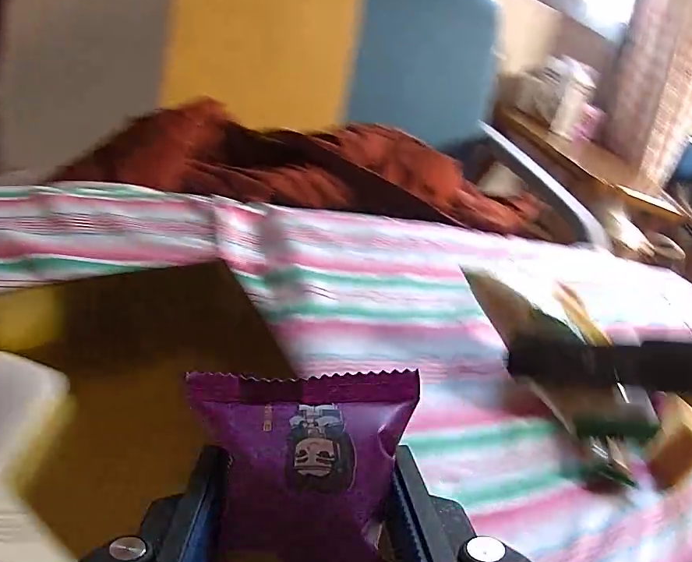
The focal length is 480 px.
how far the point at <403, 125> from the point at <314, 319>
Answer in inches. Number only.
31.2
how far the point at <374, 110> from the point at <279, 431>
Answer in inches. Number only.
39.9
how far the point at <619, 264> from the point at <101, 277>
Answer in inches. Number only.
29.0
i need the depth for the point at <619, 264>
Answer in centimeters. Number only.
69.8
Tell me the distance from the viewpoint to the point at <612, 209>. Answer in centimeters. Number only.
120.7
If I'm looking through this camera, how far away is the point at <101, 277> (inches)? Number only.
11.5
